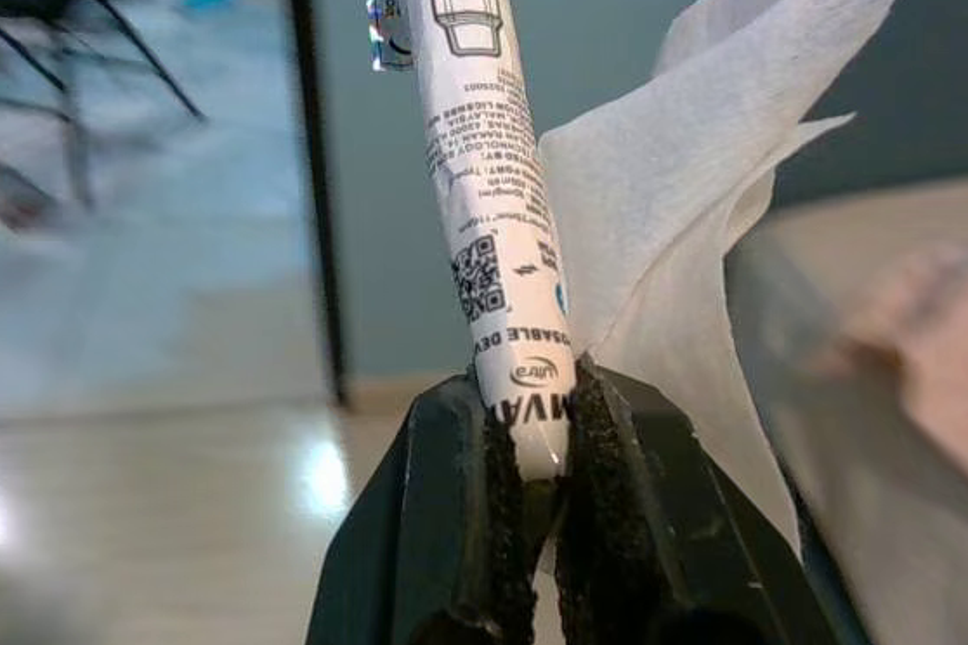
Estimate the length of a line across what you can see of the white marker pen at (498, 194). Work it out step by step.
Actual size ≈ 1.5 cm
Endpoints: (440, 206), (542, 186)
Size in the image = sqrt((542 - 440)^2 + (206 - 186)^2) = 104 px
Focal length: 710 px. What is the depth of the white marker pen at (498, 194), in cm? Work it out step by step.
Depth = focal length * actual size / size in the image = 710 * 1.5 / 104 = 10.2 cm
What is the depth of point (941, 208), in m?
0.73
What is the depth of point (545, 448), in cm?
8.2
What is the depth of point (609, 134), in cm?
12.3
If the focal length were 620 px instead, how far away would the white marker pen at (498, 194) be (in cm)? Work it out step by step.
Depth = focal length * actual size / size in the image = 620 * 1.5 / 104 = 8.9 cm
